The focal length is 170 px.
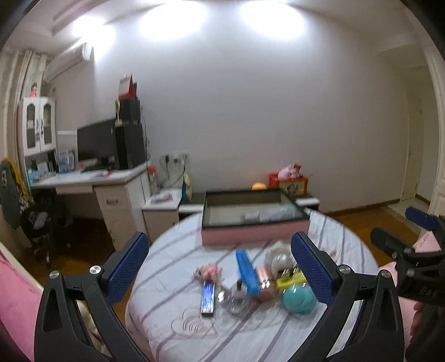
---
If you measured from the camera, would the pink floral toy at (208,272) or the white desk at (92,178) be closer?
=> The pink floral toy.
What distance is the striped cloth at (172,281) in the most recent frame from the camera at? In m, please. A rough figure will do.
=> ~0.3m.
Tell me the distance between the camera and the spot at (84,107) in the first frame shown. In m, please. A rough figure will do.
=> ~1.3m.
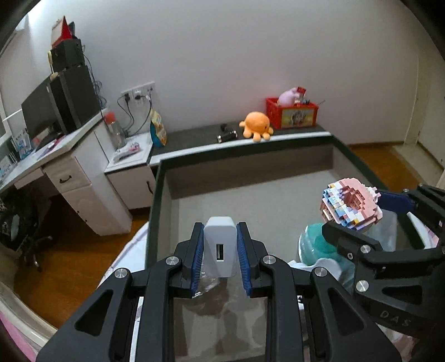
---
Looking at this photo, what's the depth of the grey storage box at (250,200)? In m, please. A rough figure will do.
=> ~0.2m.
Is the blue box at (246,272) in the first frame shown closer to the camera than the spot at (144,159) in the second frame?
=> Yes.
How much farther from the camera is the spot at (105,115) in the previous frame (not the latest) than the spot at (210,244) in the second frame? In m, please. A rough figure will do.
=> 1.3m.
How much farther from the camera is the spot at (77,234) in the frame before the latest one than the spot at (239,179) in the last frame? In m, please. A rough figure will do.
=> 1.2m.
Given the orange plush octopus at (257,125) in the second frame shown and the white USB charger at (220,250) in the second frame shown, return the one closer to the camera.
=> The white USB charger.
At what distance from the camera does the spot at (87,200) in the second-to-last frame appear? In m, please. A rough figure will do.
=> ~1.7m.
